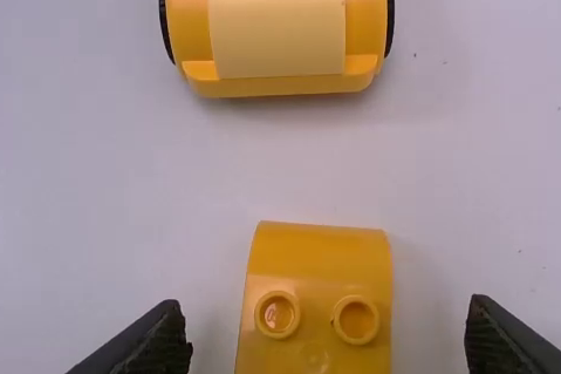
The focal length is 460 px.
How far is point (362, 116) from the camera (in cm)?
13.7
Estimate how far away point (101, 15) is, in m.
0.148
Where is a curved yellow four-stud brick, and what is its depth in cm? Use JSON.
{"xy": [314, 360], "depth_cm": 9.2}
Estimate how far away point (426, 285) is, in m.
0.120
